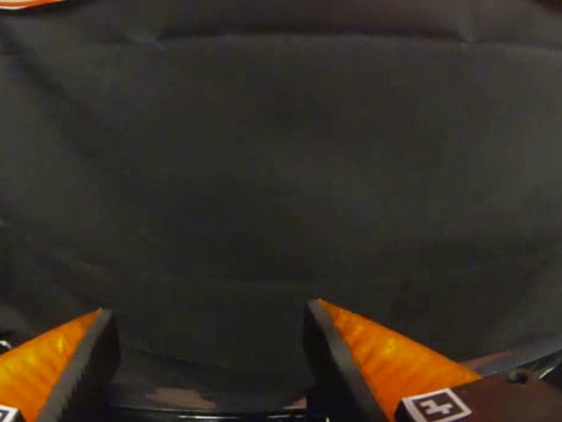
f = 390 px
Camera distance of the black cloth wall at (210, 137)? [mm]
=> 403 millimeters.
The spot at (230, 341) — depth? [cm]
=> 63.5 centimeters.
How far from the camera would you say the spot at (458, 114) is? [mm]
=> 394 millimeters.
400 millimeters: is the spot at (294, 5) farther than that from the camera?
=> No.
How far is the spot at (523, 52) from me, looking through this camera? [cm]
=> 34.6 centimeters.
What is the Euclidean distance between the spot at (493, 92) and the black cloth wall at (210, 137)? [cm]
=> 33.0 centimeters.
